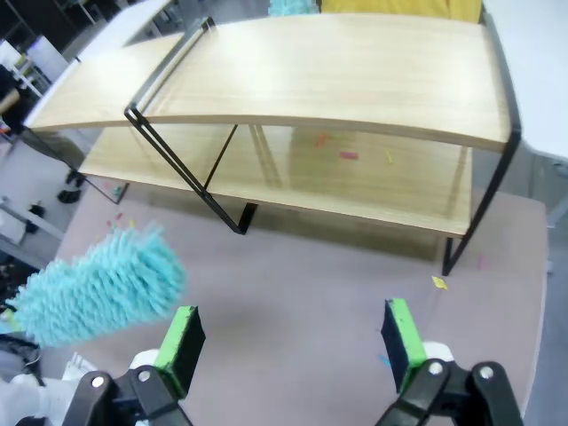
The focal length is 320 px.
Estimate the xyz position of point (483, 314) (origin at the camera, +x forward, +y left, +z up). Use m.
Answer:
(0.447, -0.330, -0.159)

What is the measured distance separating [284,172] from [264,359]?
31.8 cm

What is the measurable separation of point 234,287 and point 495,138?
0.50 metres

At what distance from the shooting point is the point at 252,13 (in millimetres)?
2544

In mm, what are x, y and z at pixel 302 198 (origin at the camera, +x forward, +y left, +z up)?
(454, -25, 30)

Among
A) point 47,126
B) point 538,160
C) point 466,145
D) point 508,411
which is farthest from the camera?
point 538,160

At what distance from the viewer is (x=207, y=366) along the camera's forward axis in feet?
1.77

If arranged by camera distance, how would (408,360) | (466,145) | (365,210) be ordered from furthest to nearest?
(365,210)
(466,145)
(408,360)

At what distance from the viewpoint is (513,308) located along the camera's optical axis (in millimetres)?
433

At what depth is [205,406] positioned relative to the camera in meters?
0.50

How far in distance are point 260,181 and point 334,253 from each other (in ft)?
0.64

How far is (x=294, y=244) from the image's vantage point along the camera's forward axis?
60.5 centimetres

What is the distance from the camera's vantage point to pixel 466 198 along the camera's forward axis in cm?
38.5

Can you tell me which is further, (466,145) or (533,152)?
(533,152)

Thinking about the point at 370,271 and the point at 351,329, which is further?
the point at 370,271

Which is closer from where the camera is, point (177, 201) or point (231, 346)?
point (231, 346)

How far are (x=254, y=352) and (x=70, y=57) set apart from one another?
4.20 meters

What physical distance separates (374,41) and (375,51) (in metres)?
0.02

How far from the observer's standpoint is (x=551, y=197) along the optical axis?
1.05 m

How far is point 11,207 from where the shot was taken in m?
1.37

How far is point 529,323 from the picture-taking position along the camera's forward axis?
410mm

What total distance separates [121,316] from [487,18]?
0.57m

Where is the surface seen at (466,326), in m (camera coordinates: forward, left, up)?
(0.449, -0.298, -0.176)
